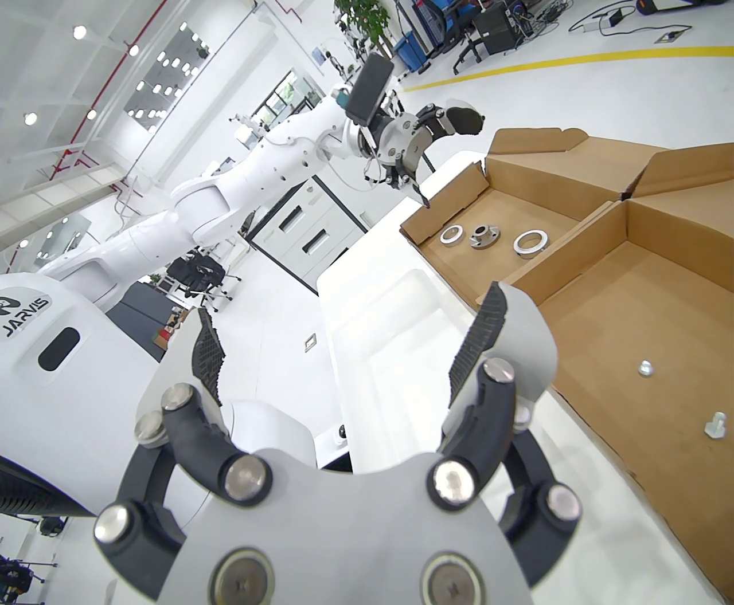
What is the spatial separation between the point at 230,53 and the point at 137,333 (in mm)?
4878

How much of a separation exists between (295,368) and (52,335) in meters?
1.77

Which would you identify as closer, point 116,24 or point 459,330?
point 459,330

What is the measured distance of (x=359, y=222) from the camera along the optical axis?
110.9 cm

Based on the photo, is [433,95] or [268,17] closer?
[433,95]

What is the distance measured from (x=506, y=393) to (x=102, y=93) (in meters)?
6.87

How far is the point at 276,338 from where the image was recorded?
2.55 meters

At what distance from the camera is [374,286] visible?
67.5 centimetres

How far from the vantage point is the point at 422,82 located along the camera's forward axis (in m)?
4.08

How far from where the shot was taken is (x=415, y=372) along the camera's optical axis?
44.7cm

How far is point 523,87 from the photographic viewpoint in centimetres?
205.8

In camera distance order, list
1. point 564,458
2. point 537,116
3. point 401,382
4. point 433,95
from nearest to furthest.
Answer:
point 564,458, point 401,382, point 537,116, point 433,95

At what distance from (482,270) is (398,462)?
33.3cm

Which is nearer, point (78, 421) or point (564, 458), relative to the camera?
point (564, 458)

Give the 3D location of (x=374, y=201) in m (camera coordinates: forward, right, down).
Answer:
(1.091, 0.089, -0.365)

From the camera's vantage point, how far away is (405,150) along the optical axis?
36.7 cm

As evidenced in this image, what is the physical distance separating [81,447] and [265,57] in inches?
249.00

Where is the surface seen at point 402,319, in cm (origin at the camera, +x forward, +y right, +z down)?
(54.0, 9.8, 5.2)

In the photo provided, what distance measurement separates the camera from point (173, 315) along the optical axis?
160.43 inches

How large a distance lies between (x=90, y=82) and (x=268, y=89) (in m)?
2.75

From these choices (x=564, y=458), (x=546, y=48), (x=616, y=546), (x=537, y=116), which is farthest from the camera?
(x=546, y=48)

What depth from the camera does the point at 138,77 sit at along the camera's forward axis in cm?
440.4

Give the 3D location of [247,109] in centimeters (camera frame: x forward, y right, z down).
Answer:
(503.3, -191.7, -342.9)
